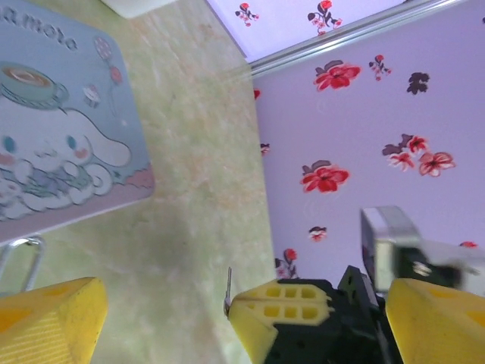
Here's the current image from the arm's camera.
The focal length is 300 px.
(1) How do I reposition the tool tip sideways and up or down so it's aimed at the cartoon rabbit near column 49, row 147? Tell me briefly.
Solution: Correction is 11.0 centimetres left and 0.9 centimetres up.
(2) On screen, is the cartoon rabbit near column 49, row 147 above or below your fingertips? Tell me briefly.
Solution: The cartoon rabbit near column 49, row 147 appears above the fingertips in the picture.
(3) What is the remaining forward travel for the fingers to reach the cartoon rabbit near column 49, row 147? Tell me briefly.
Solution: Around 8.2 centimetres to go.
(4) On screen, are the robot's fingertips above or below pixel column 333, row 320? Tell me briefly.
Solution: In the picture, the robot's fingertips are above pixel column 333, row 320.
